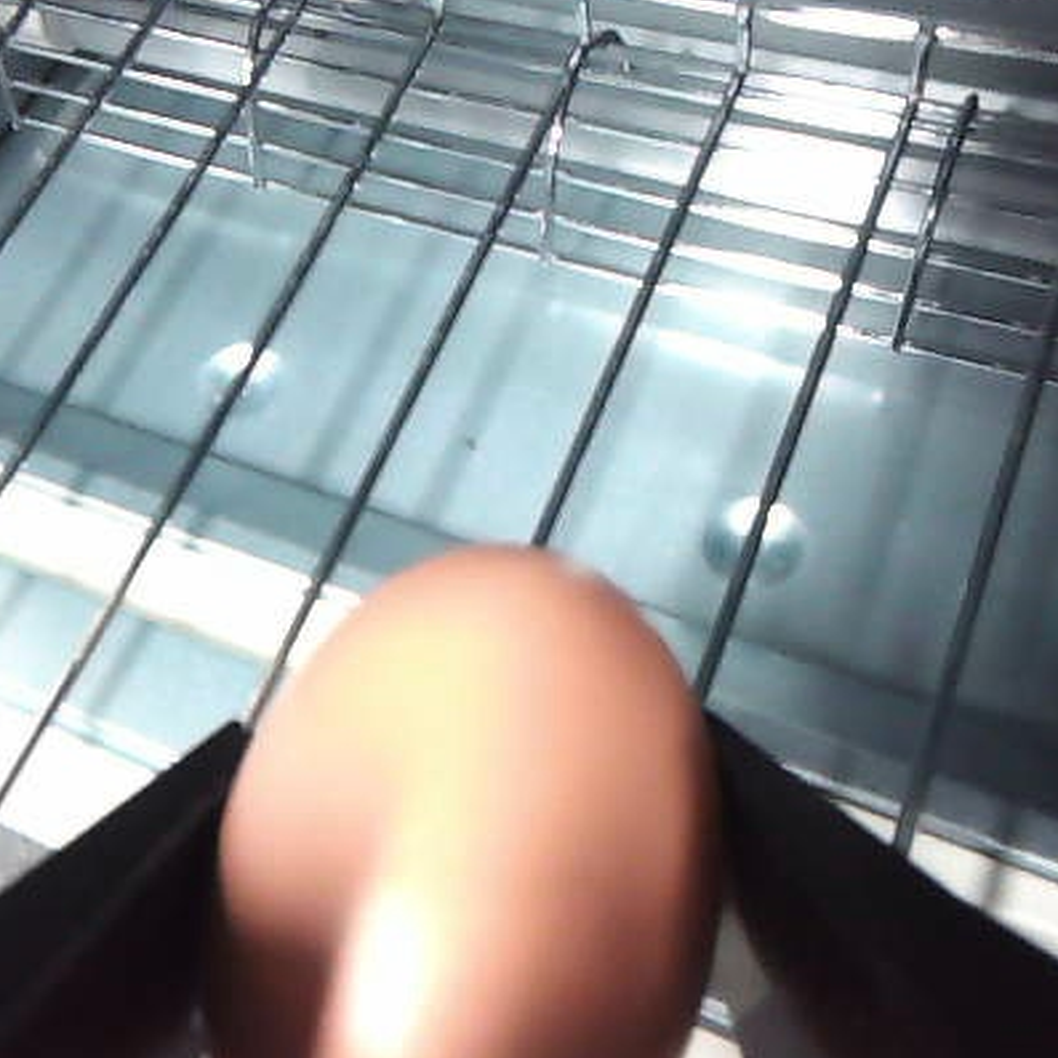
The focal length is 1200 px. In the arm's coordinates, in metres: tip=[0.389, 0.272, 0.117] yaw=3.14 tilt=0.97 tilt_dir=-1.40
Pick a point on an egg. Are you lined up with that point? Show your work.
Egg: pixel (473, 846)
Spot straight below the gripper: (475, 756)
Gap right in the picture ≈ 0.008 m
Gap up in the picture ≈ -0.019 m
Picture right, in the arm's axes = (cos(yaw), sin(yaw)) = (cos(3.14), sin(3.14)) = (-1.000, 0.002)
Picture up, in the arm's axes = (-sin(yaw), cos(yaw)) = (-0.002, -1.000)
Move = gap right * picture right + gap up * picture up = 0.008 * (-1.000, 0.002) + (-0.019) * (-0.002, -1.000) = (-0.008, 0.019) m
Target = tip + move = (0.389, 0.272) + (-0.008, 0.019) = (0.381, 0.291) m
Length of the move = sqrt((-0.008)^2 + 0.019^2) = 0.021 m
Lined up (within 0.02 m)? 0.021 >= 0.02, so no
